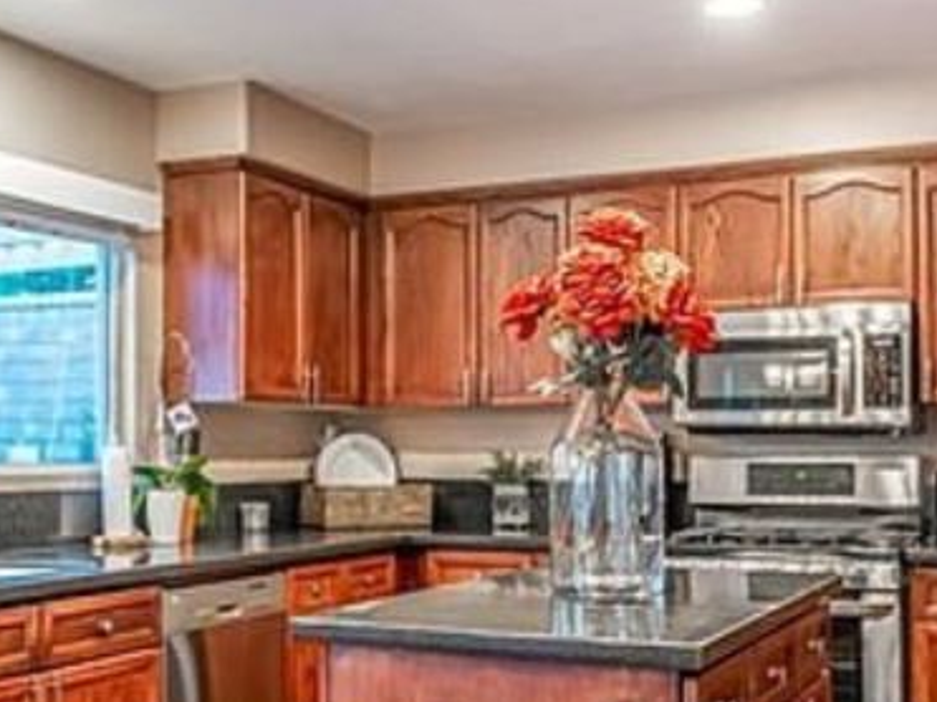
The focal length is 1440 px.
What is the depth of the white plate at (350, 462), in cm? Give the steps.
Opposite edges: (311, 465), (399, 465)
Real span ≈ 34.7 cm
Span in the image = 399 − 311 = 88 px
Depth = focal length × real span / span in the image = 1440 × 34.7 / 88 = 567.8 cm
